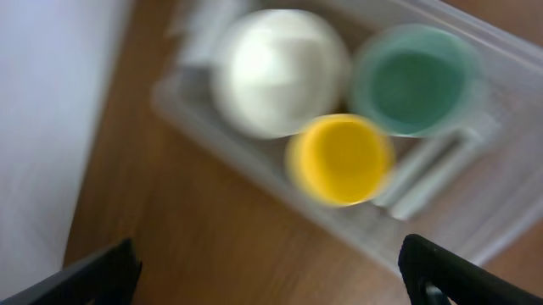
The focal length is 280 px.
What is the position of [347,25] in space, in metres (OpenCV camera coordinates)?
(0.082, -0.141, 0.302)

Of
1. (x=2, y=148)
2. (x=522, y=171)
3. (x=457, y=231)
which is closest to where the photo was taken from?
(x=522, y=171)

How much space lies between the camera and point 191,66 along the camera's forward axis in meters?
0.29

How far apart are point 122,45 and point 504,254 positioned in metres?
0.56

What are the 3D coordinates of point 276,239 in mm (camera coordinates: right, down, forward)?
(5, 119, 382)

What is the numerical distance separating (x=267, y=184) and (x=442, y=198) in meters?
0.21

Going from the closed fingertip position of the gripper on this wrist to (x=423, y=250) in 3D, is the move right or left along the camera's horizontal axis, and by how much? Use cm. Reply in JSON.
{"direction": "right", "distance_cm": 4.7}

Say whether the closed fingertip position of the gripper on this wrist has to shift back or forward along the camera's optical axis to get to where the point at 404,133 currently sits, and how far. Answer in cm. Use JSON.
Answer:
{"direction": "forward", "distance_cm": 11.3}

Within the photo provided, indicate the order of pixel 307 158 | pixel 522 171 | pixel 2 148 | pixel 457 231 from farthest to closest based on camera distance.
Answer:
1. pixel 2 148
2. pixel 457 231
3. pixel 522 171
4. pixel 307 158

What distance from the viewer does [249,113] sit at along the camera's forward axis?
29.8cm

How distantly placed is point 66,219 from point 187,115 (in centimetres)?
36.1

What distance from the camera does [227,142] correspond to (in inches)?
15.15

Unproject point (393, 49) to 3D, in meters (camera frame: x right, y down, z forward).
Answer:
(0.100, -0.086, 0.226)

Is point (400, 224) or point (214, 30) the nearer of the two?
point (214, 30)

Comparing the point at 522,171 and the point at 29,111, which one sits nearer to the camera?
the point at 522,171

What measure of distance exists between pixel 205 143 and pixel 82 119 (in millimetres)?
230

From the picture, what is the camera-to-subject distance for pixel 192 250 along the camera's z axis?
44.5 cm

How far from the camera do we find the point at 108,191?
1.629 ft

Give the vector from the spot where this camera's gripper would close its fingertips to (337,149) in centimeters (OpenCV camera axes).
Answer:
(5.8, -3.7, 14.7)

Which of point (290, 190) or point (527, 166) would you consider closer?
point (527, 166)

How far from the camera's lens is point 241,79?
0.962ft

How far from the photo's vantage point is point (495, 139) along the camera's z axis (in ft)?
0.88

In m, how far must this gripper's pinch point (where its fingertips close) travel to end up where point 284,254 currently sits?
0.31

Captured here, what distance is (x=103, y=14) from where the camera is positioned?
396 millimetres

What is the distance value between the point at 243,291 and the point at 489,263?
0.32 meters

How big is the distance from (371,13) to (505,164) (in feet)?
0.67

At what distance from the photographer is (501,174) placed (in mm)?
273
